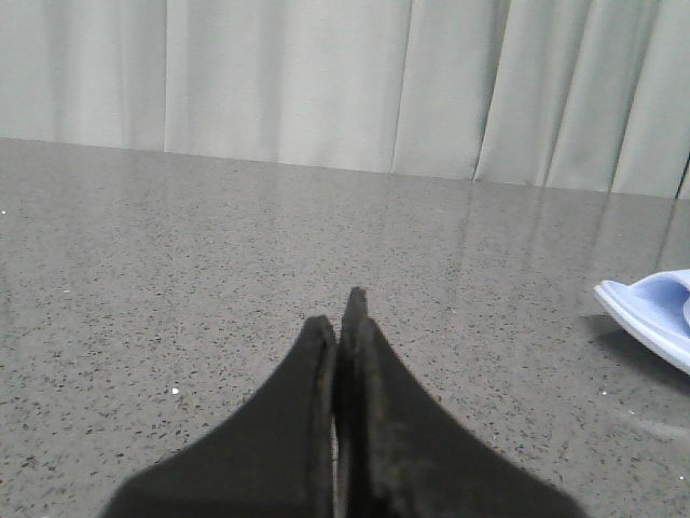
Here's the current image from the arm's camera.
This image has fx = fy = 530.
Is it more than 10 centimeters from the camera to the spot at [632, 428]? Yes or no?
Yes.
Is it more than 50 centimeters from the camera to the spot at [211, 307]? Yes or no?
No.
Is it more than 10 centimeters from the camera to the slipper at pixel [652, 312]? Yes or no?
Yes.
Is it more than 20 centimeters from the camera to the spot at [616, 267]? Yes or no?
Yes.
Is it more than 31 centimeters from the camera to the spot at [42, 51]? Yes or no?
Yes.
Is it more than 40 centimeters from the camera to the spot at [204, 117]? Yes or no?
Yes.
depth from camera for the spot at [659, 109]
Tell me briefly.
The camera is 71.7 centimeters from the spot at [659, 109].
